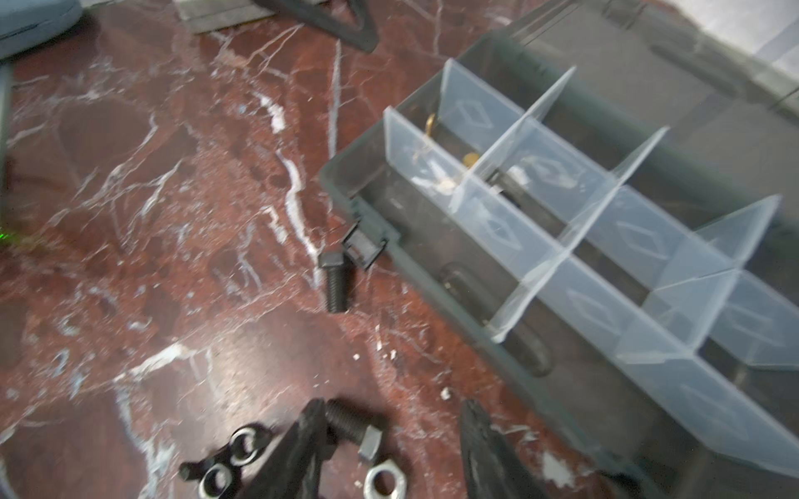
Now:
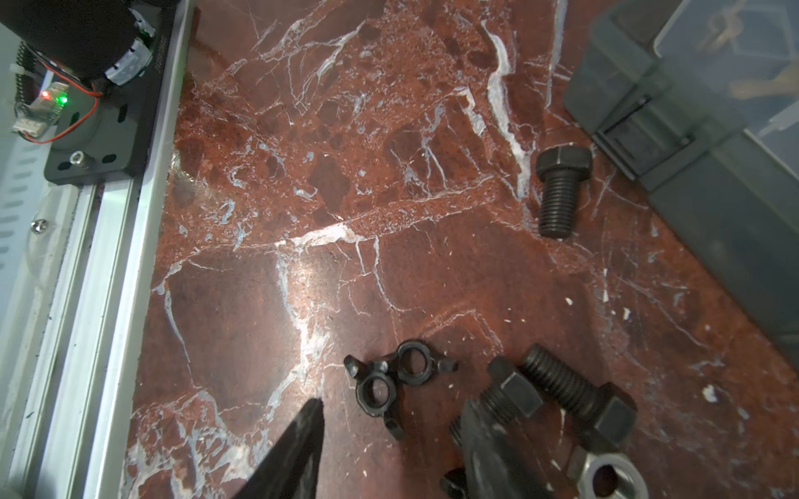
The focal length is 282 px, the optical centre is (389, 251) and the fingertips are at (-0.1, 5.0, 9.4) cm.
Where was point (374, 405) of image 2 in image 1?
[215, 494]
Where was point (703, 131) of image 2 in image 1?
[388, 238]
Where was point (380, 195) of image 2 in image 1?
[208, 310]
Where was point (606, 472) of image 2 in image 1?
[385, 476]
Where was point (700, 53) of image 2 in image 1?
[408, 166]
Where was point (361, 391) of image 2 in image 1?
[203, 486]
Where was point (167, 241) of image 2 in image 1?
out of view
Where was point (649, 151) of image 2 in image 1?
[371, 248]
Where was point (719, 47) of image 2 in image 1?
[413, 164]
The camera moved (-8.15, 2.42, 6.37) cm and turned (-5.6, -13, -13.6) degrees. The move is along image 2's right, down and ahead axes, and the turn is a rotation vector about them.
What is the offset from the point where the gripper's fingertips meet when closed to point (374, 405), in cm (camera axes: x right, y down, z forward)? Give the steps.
Match in image 1: (215, 494)
Lens distortion: small
Corrected for the turn = (215, 494) rotated by (5.6, 13, 13.6) degrees = (262, 395)
Parallax in x = 262 − 374 = -112 px
Pixels from centre = 262 − 389 = -127 px
Depth = (focal length × move right − pixels from centre × move ahead) / parallax = (282 × (-8.15) − (-127) × 6.37) / (-112) = (-2298.3 − (-808.99)) / (-112) = -1489.31 / (-112) = 13.3 cm
Right of the camera ≈ -0.7 cm
Down from the camera ≈ 6.8 cm
Offset = (right, down, depth) − fingertips = (-0.7, 6.8, 13.3) − (-0.1, 5.0, 9.4) = (-0.6, 1.8, 3.9) cm
Would the fingertips close on that exact spot? no
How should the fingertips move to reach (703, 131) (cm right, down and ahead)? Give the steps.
Match in image 1: (388, 238)
Lens distortion: small
Corrected for the turn = (388, 238) rotated by (5.6, 13, 13.6) degrees = (459, 217)
Parallax in x = 459 − 703 = -244 px
Pixels from centre = 459 − 389 = 70 px
Depth = (focal length × move right − pixels from centre × move ahead) / parallax = (282 × (-8.15) − 70 × 6.37) / (-244) = (-2298.3 − 445.9) / (-244) = -2744.2 / (-244) = 11.2 cm
Right of the camera ≈ 12.6 cm
Down from the camera ≈ -4.5 cm
Offset = (right, down, depth) − fingertips = (12.6, -4.5, 11.2) − (-0.1, 5.0, 9.4) = (12.7, -9.5, 1.8) cm
Would the fingertips close on that exact spot? no
